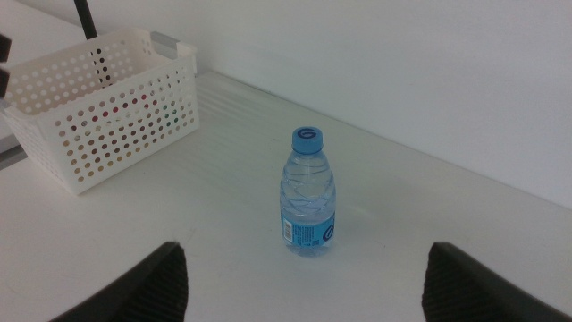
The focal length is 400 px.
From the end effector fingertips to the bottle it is 31.4 centimeters.
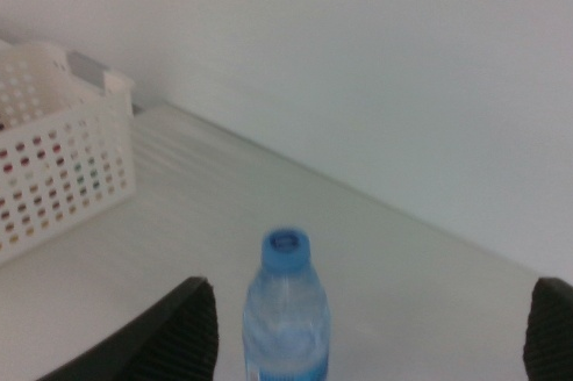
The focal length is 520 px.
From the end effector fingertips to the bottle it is 25.2 centimeters.
